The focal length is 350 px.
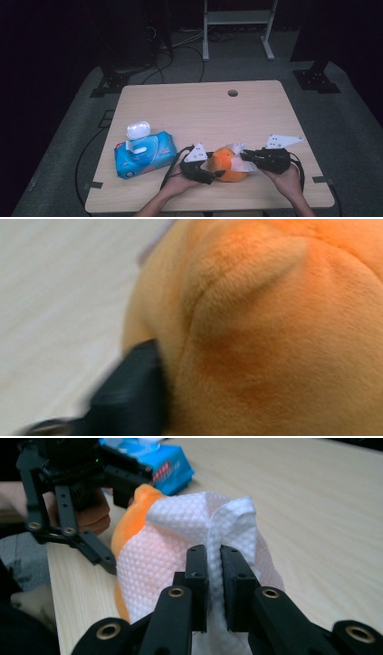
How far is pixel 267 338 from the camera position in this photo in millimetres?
71

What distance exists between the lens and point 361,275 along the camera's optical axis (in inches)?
2.75

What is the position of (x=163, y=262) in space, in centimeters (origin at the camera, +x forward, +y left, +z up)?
(9.3, 0.7, 1.7)

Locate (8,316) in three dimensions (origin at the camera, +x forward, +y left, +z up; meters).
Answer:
(0.233, 0.109, 0.007)

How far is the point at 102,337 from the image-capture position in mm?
217

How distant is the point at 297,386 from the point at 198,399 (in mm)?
23

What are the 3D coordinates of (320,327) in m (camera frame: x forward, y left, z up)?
(0.069, -0.027, 0.000)

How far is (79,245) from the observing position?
287 mm

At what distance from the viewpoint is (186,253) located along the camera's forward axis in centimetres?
8.4

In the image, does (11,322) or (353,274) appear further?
(11,322)

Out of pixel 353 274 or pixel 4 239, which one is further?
pixel 4 239

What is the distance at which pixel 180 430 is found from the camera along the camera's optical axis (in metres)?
0.085

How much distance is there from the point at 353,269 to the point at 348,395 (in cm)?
2.7

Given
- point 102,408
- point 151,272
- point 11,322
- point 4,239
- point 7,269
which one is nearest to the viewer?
point 102,408

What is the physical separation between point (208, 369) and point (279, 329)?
0.018 metres

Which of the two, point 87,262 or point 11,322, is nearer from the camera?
point 11,322

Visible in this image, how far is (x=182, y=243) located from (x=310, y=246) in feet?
0.103

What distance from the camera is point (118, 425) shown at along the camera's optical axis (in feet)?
0.215

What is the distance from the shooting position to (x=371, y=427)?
0.248 ft

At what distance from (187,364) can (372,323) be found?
42 millimetres

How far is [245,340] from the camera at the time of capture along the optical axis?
7.3cm

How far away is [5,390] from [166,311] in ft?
0.469

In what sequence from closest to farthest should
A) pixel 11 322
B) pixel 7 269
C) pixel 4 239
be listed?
1. pixel 11 322
2. pixel 7 269
3. pixel 4 239
